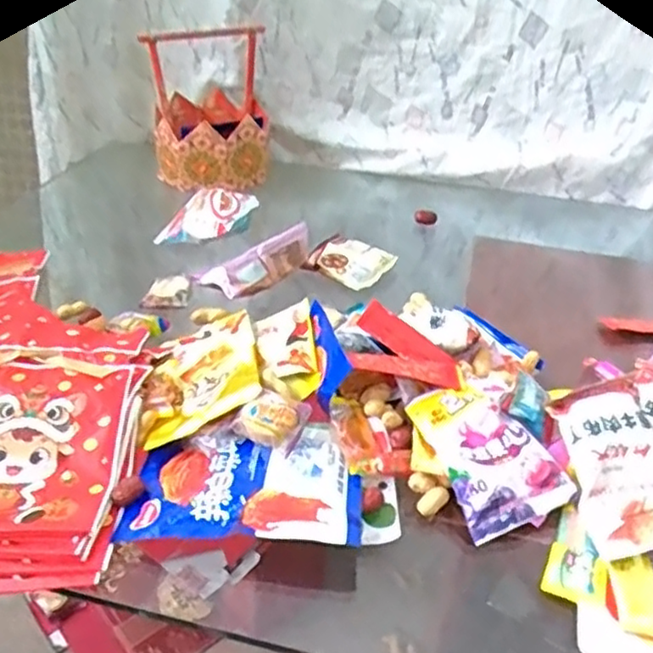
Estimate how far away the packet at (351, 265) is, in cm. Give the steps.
Opposite edges: (325, 245), (387, 272)
Physical span ≈ 8.1 cm
Apparent span = sqrt((387 - 325)^2 + (272 - 245)^2) = 68 px
Focal length ≈ 670 px
Depth = focal length * physical span / apparent span = 670 * 8.1 / 68 = 79.8 cm
